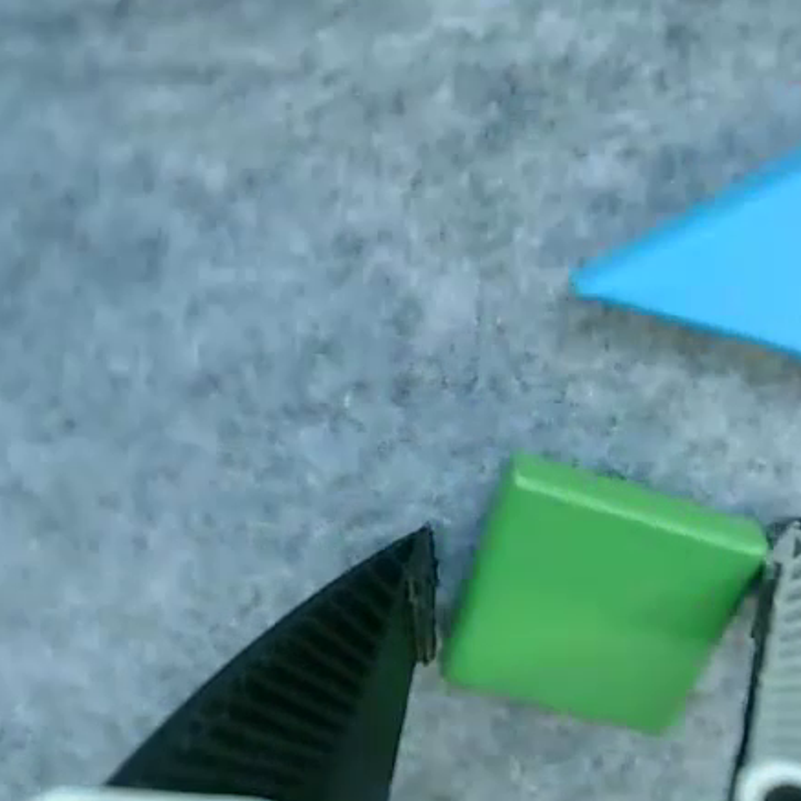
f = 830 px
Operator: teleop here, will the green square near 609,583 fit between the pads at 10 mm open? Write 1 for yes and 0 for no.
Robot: 0
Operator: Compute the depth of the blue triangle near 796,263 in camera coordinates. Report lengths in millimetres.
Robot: The camera is 90 mm from the blue triangle near 796,263.
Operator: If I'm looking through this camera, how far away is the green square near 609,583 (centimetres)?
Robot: It's about 10.7 cm away.
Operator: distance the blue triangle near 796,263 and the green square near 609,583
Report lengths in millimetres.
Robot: Looks like 45 mm.
